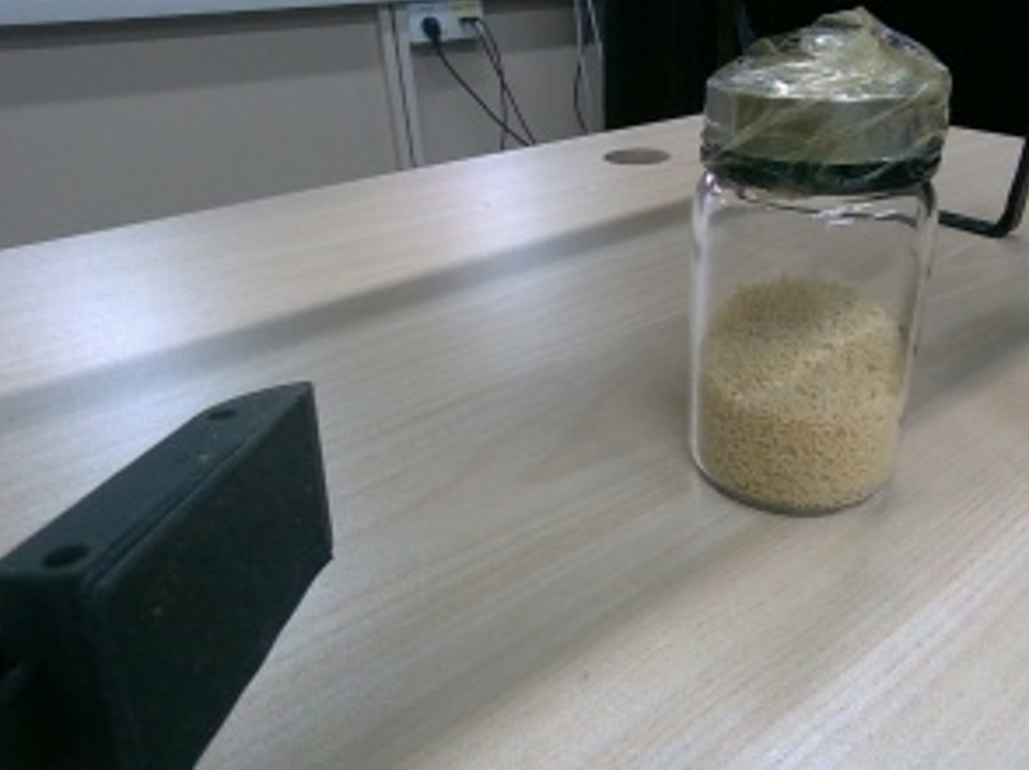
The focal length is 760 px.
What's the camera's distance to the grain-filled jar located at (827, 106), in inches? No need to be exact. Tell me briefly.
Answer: Looking through the camera, the grain-filled jar located at (827, 106) is about 6 inches away.
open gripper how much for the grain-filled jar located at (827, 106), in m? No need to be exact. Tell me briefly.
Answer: Measured across, the grain-filled jar located at (827, 106) comes to 0.06 metres.
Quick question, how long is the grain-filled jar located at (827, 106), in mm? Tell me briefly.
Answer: End to end, the grain-filled jar located at (827, 106) spans about 122 millimetres.
